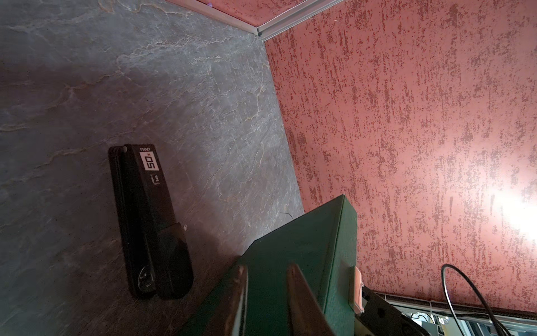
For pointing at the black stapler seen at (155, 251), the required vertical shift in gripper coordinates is down.
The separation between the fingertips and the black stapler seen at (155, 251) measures 132 mm.
